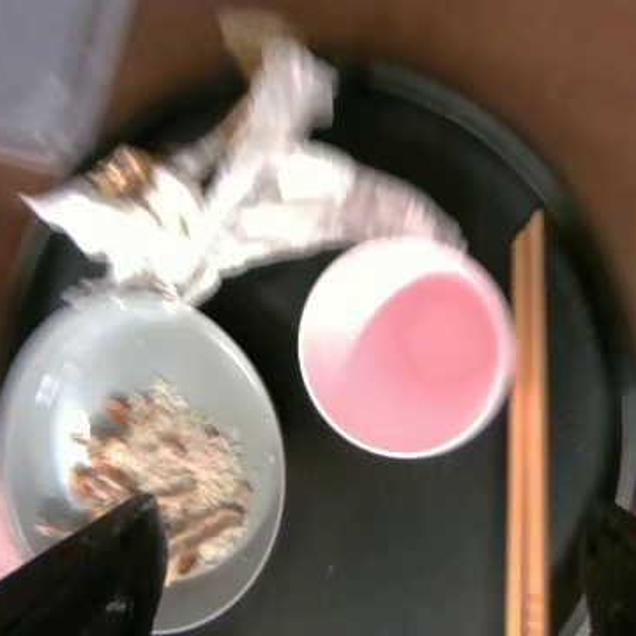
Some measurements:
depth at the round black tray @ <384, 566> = 29.1 cm
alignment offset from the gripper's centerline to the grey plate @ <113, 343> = left: 15.1 cm; down: 8.2 cm
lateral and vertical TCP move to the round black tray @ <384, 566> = right: 0.7 cm; down: 16.5 cm
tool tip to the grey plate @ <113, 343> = 28.3 cm
